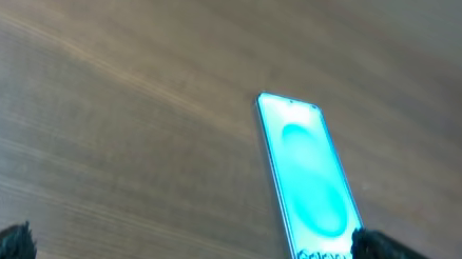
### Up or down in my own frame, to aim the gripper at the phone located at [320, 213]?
Go down.

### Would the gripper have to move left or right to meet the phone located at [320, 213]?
The phone lies to the gripper's right.

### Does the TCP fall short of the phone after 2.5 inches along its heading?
Yep

